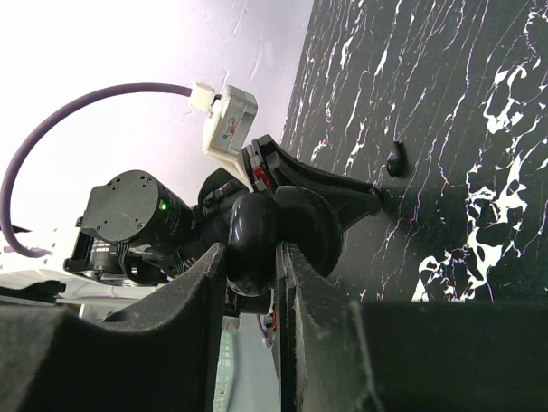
* **deeper object, the spot at pixel (111, 127) vs the spot at pixel (329, 237):** the spot at pixel (111, 127)
* **the spot at pixel (525, 282) camera distance:** 0.185 metres
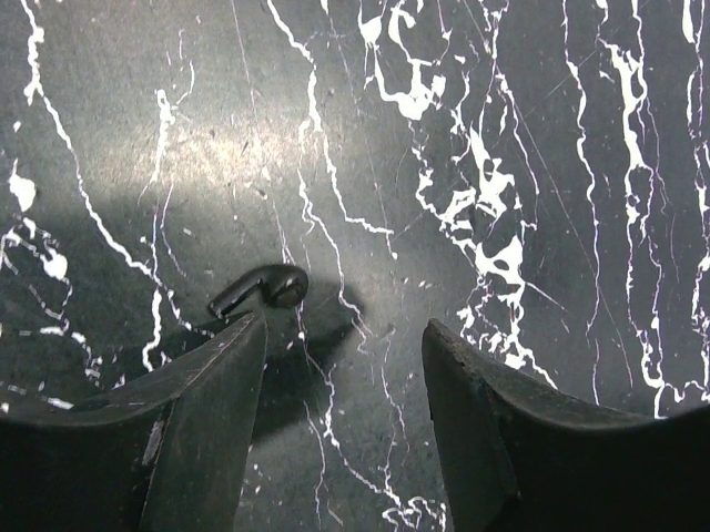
* **deeper object, the spot at pixel (365, 406) vs the spot at pixel (656, 270):** the spot at pixel (656, 270)
* **the spot at pixel (153, 52) camera distance:** 0.129 metres
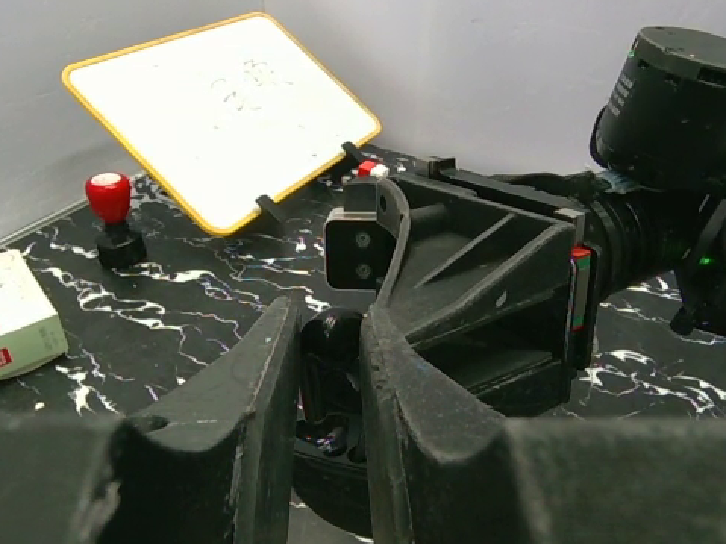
* **deeper object, the spot at pixel (100, 211) vs the spot at pixel (463, 287):** the spot at pixel (100, 211)
* **the spot at pixel (84, 493) camera distance:** 0.033 metres
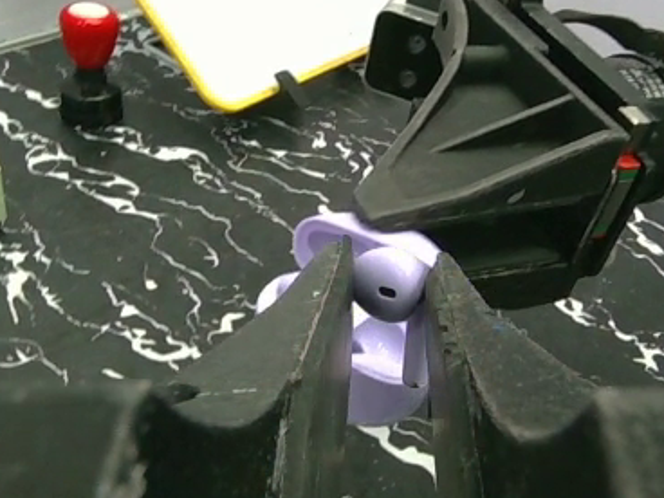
* **deeper object, the spot at pixel (515, 240) vs the spot at pixel (462, 435):** the spot at pixel (515, 240)
* **the spot at pixel (314, 497) camera distance:** 0.088 metres
